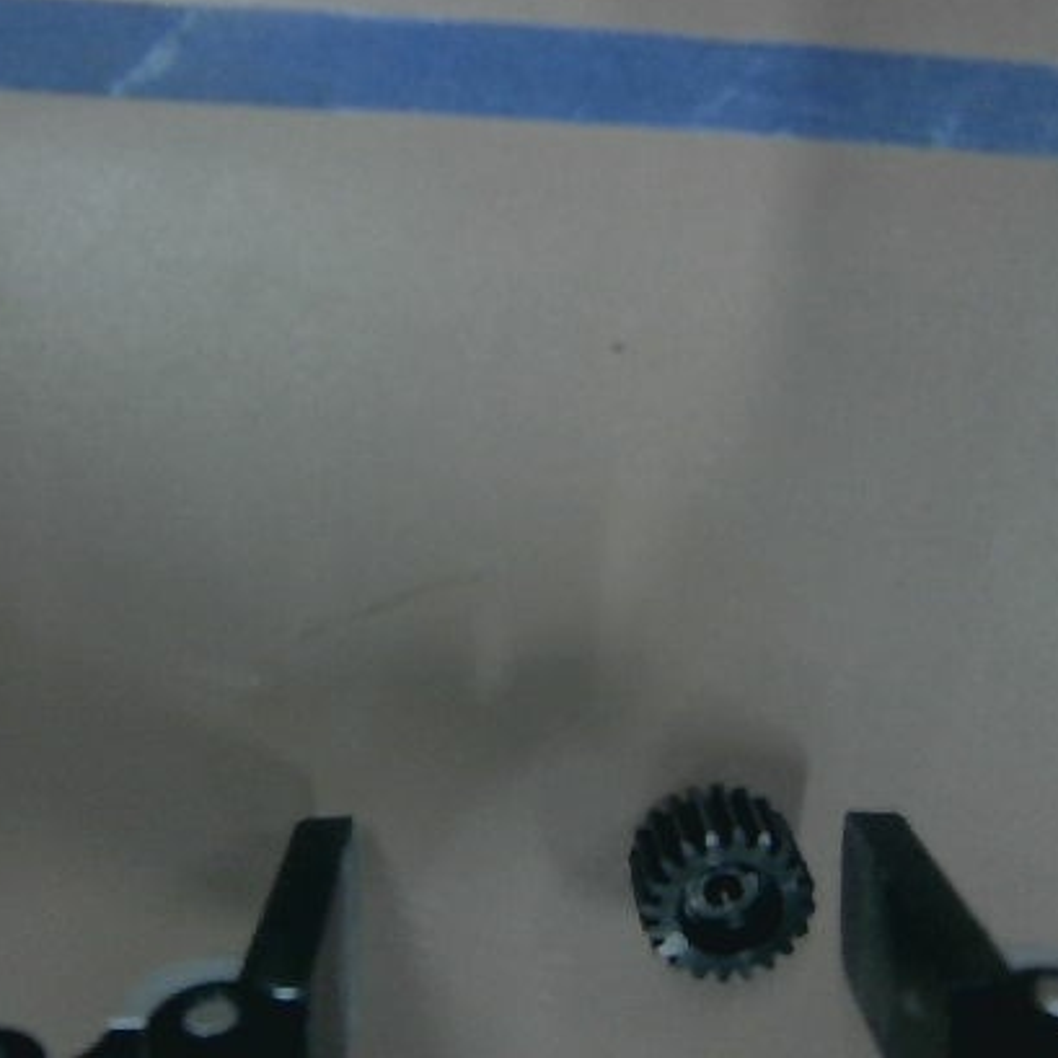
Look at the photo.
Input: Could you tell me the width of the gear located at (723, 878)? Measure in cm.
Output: Somewhere near 2.1 centimetres.
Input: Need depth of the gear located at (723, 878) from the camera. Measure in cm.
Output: The gear located at (723, 878) sits about 15.0 centimetres away.
